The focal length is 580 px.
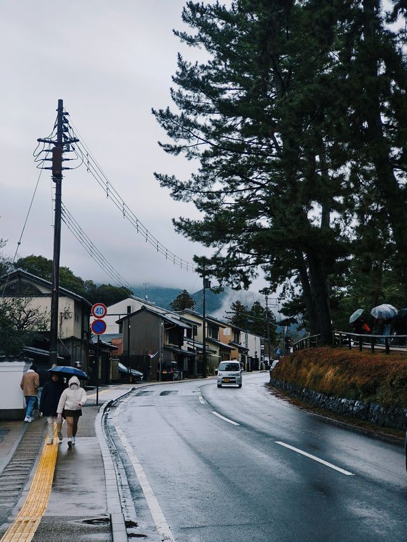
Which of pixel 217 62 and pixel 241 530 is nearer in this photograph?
pixel 241 530

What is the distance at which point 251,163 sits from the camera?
2817cm

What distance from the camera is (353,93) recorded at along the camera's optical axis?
16375 millimetres

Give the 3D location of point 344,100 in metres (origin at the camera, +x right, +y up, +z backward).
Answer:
(4.05, 4.91, -16.55)

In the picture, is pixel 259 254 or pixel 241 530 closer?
pixel 241 530

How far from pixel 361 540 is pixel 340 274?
22976 mm

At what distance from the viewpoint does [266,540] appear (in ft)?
20.7

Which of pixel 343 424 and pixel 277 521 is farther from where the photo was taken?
pixel 343 424

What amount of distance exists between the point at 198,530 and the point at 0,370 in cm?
1342

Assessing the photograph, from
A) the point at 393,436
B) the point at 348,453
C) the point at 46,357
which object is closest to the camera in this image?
the point at 348,453

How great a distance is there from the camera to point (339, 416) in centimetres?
2016

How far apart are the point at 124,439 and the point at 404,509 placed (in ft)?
30.0

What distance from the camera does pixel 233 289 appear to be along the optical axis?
30.8 metres

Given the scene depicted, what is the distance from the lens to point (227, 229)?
2748 centimetres

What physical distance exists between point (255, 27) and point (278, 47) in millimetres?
7892

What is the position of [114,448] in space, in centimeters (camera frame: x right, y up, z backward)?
(-212, -421, -1368)

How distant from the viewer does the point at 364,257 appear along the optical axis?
16609 millimetres

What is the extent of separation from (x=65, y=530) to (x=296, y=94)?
15550mm

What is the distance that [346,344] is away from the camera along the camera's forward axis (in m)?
29.7

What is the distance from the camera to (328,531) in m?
6.57

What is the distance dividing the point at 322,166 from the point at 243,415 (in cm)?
919

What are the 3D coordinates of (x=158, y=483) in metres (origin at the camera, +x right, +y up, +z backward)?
(-0.76, -3.56, -9.62)

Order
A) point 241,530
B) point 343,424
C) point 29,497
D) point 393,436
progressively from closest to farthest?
point 241,530, point 29,497, point 393,436, point 343,424
